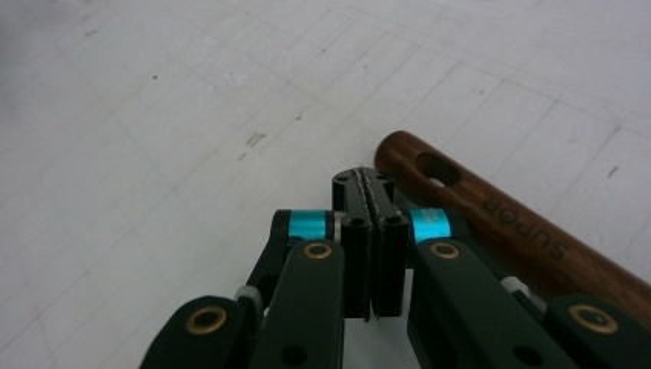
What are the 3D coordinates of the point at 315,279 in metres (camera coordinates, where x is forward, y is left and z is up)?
(0.061, 0.002, -0.017)

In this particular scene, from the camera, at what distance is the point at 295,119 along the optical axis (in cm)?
14.4

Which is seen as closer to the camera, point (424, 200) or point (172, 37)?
point (424, 200)

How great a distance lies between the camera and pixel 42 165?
0.180 metres

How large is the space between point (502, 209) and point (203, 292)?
0.102 meters

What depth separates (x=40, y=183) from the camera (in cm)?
17.2

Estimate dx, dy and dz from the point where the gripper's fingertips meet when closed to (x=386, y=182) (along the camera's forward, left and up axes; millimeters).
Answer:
(-21, -8, 7)

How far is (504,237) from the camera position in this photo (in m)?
0.087

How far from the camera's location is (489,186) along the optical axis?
0.331 feet

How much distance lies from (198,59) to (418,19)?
118 mm

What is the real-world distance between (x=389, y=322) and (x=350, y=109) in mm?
83

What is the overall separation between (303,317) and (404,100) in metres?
0.103

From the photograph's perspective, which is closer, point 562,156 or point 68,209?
point 562,156

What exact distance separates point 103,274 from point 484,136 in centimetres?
15.6

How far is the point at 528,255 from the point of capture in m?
0.089

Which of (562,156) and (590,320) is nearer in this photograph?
(590,320)

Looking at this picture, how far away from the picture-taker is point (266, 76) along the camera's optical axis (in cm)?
16.3

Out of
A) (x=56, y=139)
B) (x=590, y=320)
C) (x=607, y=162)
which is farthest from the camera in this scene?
(x=56, y=139)

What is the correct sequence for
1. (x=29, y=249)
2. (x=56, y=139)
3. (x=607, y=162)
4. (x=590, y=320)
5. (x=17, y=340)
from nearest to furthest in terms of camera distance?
(x=590, y=320) < (x=607, y=162) < (x=17, y=340) < (x=29, y=249) < (x=56, y=139)

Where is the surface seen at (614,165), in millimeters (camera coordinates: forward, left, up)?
(100, -88, 6)

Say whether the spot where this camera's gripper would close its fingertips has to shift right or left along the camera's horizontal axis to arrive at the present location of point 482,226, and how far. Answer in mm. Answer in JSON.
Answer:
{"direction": "right", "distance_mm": 31}

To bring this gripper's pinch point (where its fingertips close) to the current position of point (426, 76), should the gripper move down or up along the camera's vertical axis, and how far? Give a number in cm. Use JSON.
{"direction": "up", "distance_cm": 5.0}

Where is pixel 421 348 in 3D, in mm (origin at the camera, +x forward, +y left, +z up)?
(71, -21, -35)

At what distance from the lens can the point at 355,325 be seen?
0.328ft

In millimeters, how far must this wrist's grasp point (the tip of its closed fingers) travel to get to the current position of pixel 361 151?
25

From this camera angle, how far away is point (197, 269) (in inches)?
4.86

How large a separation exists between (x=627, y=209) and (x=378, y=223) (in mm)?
76
